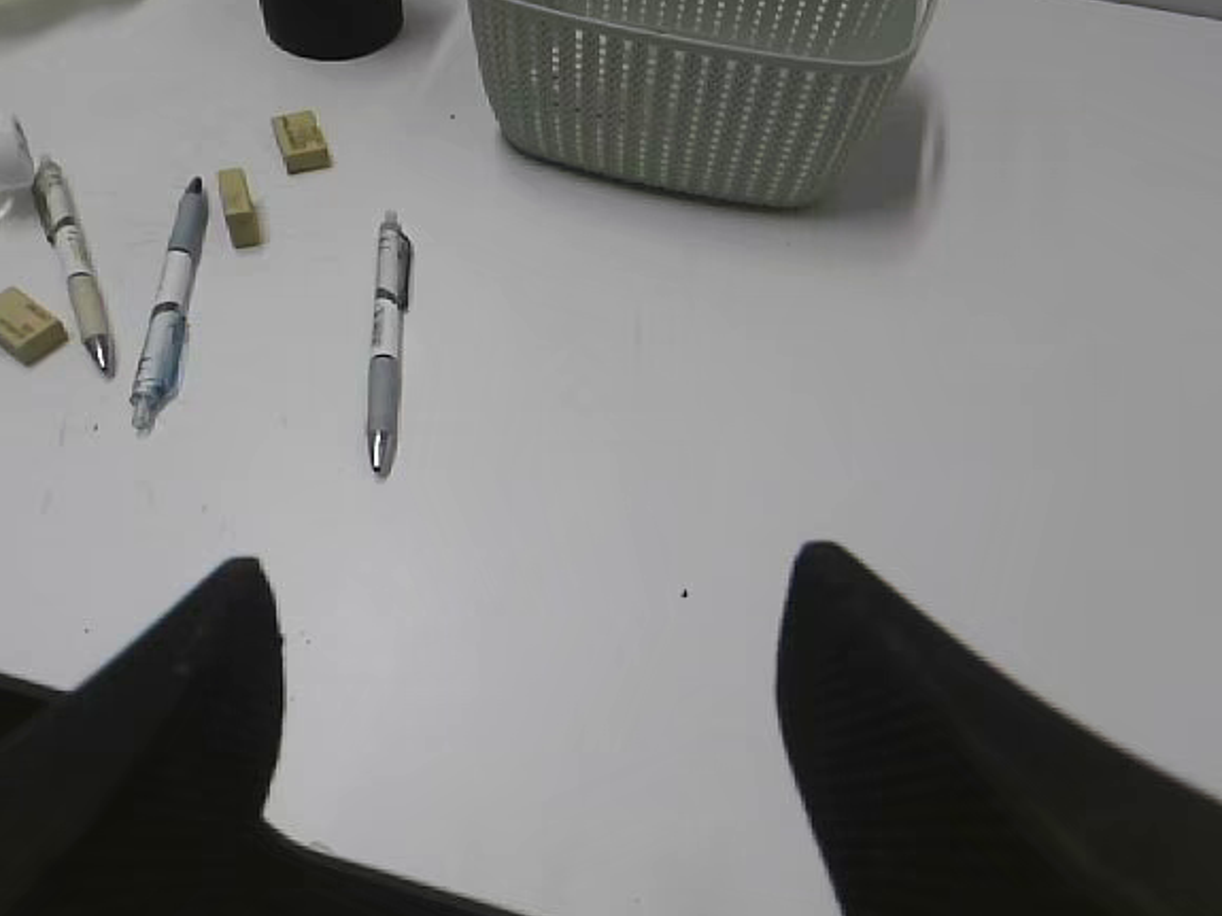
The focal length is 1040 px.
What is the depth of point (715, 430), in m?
0.419
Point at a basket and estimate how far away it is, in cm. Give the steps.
Location: (696, 64)
Edges: (481, 71), (904, 71)
Size in the image = 904 - 481 = 423 px
Real size ≈ 18.8 cm
Distance = focal length · real size / size in the image = 1040 · 18.8 / 423 = 46.2 cm
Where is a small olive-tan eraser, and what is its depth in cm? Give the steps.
Location: (11, 317)
Edges: (4, 345), (37, 304)
Size in the image = √((37 - 4)² + (345 - 304)²) = 53 px
Real size ≈ 2.2 cm
Distance = focal length · real size / size in the image = 1040 · 2.2 / 53 = 43.2 cm
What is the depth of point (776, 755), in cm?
33.7
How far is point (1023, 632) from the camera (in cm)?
36.6
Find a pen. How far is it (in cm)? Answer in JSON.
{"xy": [162, 355], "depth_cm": 43.3}
